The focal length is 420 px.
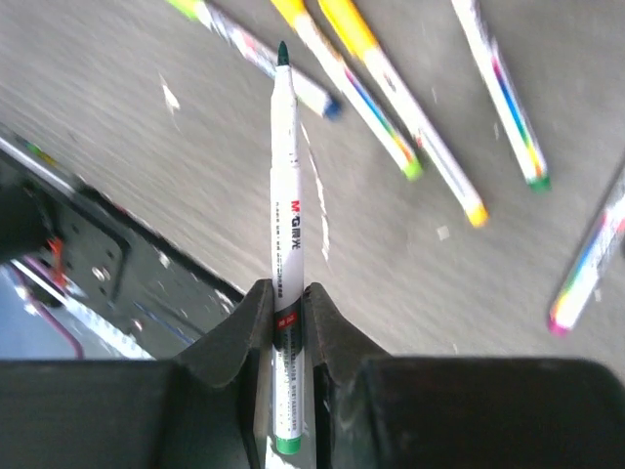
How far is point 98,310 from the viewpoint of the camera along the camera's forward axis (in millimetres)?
368

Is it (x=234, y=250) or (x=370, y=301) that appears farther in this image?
(x=234, y=250)

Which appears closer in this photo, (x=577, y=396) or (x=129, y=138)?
(x=577, y=396)

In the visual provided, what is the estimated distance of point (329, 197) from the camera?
0.252 metres

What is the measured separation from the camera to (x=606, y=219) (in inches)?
7.76

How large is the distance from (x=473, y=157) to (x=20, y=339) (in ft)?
1.607

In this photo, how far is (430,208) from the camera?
0.756ft

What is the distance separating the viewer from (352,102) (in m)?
0.221

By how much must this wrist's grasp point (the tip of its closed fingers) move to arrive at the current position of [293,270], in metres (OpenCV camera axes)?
(0.003, -0.009, -0.017)

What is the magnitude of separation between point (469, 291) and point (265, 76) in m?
0.168

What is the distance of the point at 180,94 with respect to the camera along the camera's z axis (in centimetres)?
27.1

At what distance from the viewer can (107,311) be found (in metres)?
0.364

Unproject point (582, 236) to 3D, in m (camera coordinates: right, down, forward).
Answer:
(0.129, 0.001, 0.206)

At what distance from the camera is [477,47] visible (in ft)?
0.623

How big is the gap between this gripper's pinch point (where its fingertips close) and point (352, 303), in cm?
12.6

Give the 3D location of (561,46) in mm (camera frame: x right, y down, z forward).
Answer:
(107, -81, 186)

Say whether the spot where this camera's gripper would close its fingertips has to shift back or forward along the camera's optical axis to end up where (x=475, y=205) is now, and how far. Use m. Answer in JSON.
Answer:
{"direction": "forward", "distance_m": 0.063}

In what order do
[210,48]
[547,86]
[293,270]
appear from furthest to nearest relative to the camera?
[210,48], [547,86], [293,270]

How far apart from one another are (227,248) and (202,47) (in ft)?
0.427

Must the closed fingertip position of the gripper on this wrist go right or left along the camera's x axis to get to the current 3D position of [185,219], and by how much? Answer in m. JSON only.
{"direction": "left", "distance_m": 0.083}

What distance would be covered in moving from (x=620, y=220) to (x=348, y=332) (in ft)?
0.547

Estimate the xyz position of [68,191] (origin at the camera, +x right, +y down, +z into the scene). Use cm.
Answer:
(-20.3, -3.5, 34.3)

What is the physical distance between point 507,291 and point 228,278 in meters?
0.181

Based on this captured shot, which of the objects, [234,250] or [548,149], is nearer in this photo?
[548,149]

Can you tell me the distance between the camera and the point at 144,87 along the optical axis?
0.919 feet

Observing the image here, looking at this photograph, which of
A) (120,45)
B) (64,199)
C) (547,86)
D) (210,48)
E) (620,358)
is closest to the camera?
(547,86)

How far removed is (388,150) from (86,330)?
33.0 cm
